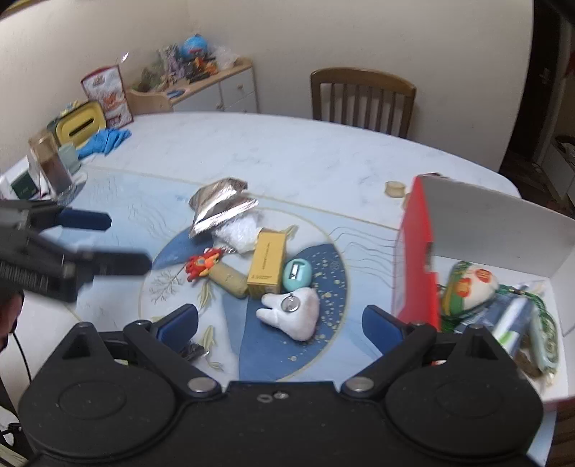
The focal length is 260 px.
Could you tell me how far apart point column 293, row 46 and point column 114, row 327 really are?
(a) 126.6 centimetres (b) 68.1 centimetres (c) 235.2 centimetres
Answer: a
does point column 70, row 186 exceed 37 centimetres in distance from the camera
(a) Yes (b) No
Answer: a
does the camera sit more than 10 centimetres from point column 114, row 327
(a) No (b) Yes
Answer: b
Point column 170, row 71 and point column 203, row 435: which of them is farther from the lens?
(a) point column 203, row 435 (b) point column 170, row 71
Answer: b
